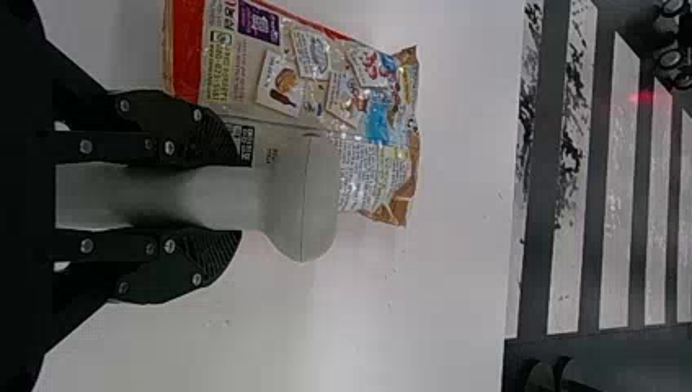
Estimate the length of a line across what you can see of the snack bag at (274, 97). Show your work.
Physical span ≈ 20.6 cm
Endpoints: (164, 64), (419, 141)
Apparent span = √((419 - 164)² + (141 - 64)²) = 266 px
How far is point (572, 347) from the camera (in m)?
2.22
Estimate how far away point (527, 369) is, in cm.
191.5
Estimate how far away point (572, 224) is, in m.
2.25
